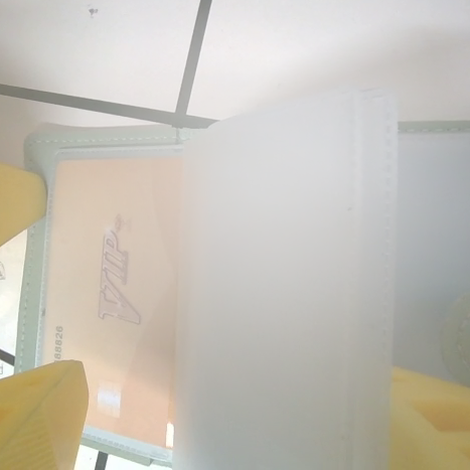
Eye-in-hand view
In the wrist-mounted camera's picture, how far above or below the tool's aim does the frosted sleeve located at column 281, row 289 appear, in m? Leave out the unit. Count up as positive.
0.031
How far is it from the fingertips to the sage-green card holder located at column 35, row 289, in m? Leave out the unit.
0.080
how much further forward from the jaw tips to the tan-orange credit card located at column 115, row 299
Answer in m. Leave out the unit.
0.034
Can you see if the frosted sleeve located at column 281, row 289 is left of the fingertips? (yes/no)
No
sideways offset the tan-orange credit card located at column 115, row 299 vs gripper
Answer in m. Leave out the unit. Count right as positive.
-0.029
